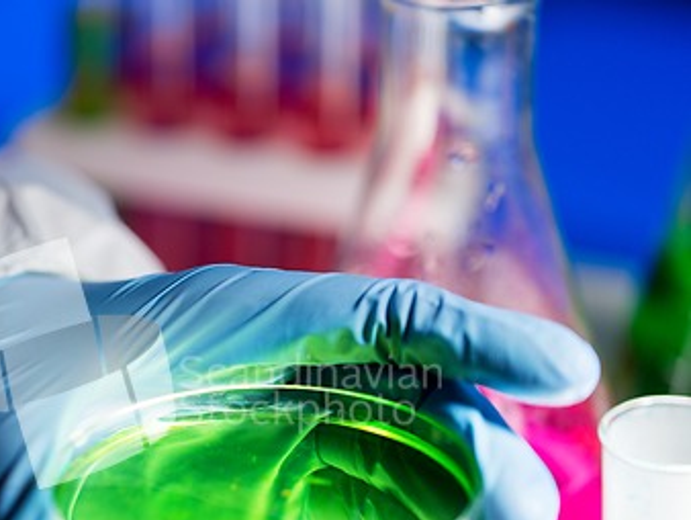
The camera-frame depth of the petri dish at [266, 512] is 17.8 inches.
